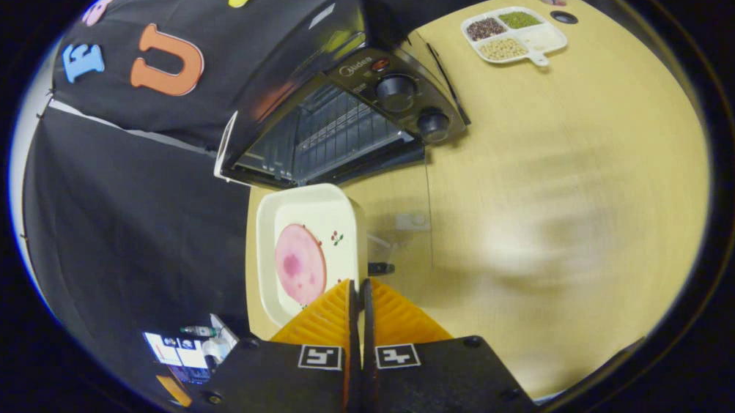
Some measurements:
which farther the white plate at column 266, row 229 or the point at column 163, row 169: point at column 163, row 169
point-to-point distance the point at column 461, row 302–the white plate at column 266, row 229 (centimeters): 24.1
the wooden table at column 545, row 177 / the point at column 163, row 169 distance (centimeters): 131.2
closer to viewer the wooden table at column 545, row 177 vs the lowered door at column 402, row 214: wooden table
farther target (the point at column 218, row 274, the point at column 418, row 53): point at column 218, row 274
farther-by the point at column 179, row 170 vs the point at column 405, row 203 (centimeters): 50.7
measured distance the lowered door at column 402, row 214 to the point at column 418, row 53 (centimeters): 23.9
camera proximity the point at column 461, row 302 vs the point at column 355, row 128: point at column 461, row 302
